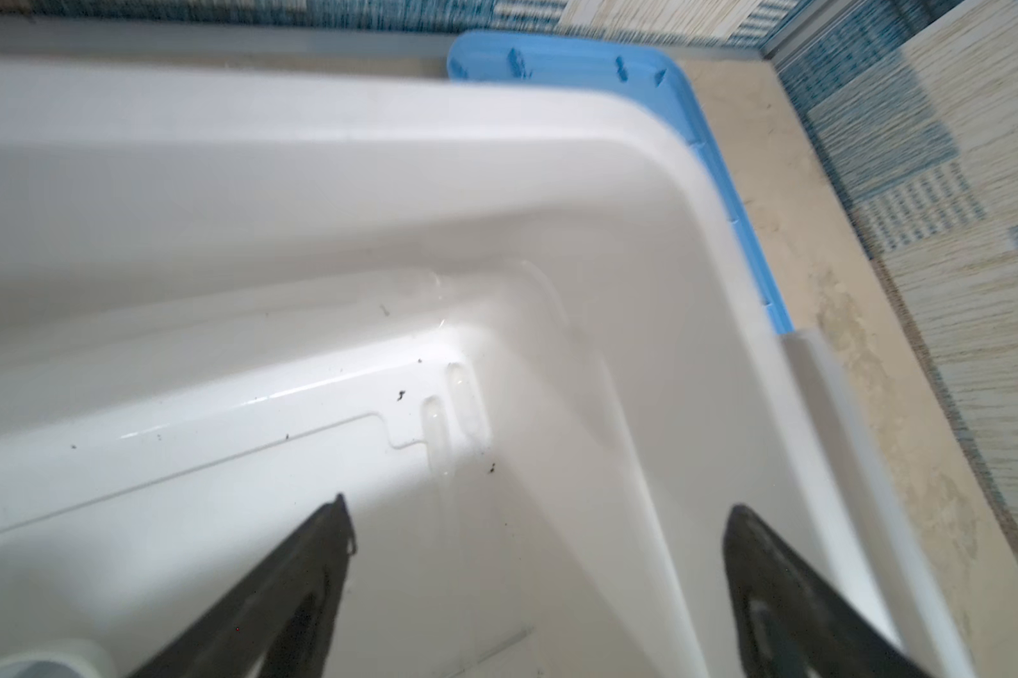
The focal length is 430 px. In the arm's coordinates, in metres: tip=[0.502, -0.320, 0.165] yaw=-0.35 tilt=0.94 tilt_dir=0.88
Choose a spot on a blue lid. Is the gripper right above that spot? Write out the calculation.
Blue lid: pixel (632, 72)
Going straight down, the gripper lands at: (410, 504)
Offset right in the image ~ 0.162 m
Offset up in the image ~ 0.331 m
Image right, in the arm's axes = (cos(yaw), sin(yaw)) = (cos(-0.35), sin(-0.35)) = (0.939, -0.343)
Image up, in the arm's axes = (-sin(yaw), cos(yaw)) = (0.343, 0.939)
Move = offset right * image right + offset up * image up = 0.162 * (0.939, -0.343) + 0.331 * (0.343, 0.939) = (0.266, 0.255) m
Goal = tip + move = (0.502, -0.320) + (0.266, 0.255) = (0.768, -0.065) m
Length of the move = sqrt(0.266**2 + 0.255**2) = 0.368 m
Lined up (within 0.02 m)? 0.368 >= 0.02, so no
